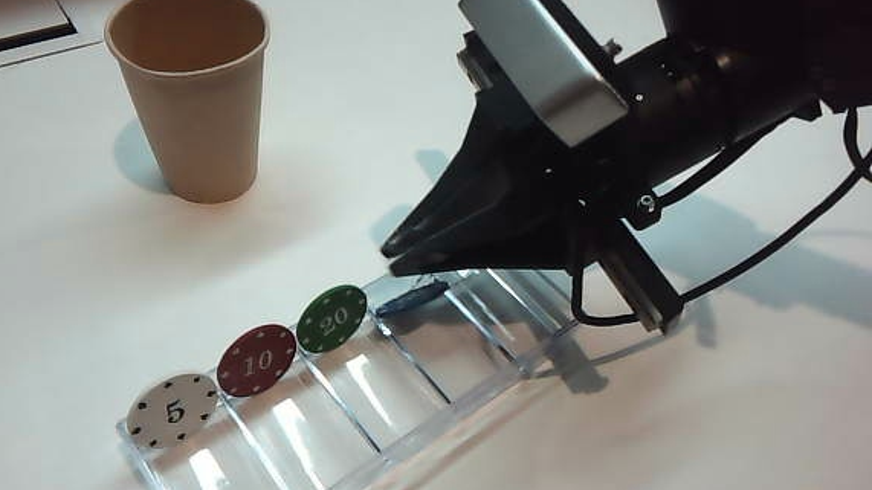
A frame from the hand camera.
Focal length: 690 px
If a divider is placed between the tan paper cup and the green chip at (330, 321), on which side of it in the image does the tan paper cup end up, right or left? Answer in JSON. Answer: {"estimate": "left"}
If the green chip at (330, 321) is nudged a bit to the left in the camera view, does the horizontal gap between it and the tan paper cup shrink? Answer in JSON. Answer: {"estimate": "yes"}
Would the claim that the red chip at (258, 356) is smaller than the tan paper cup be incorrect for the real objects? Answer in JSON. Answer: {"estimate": "no"}
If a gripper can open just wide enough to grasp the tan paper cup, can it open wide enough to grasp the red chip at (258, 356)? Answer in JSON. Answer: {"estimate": "yes"}
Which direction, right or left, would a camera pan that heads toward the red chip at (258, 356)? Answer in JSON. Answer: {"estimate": "left"}
